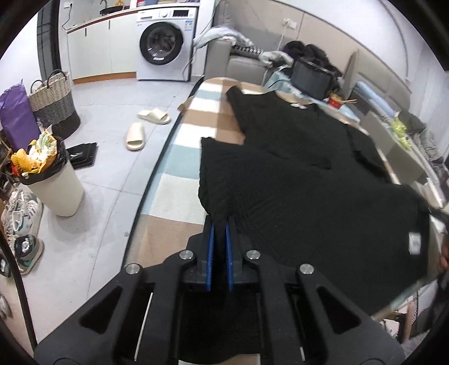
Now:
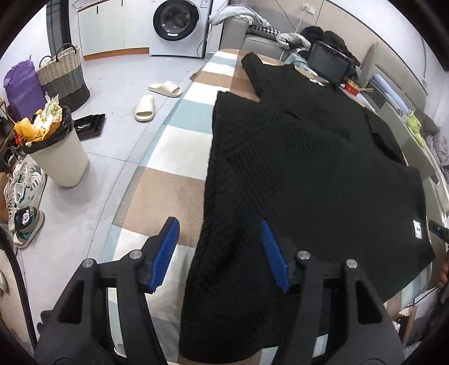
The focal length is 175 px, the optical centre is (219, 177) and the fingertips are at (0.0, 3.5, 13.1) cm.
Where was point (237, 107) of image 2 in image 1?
[221, 153]
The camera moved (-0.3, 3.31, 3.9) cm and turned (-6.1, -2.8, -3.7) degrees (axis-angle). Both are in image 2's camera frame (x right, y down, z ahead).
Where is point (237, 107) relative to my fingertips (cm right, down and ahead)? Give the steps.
Same point in image 1: (221, 153)
Lens distortion: too large to triangulate
Depth by eye ≈ 19.5 cm
Right of the camera ≈ 2.1 cm
Down from the camera ≈ -8.3 cm
Offset = (right, down, depth) - fingertips = (2.1, -8.3, 19.5) - (0.0, 3.5, 13.1) = (2.1, -11.8, 6.4) cm
Between the fingers? no
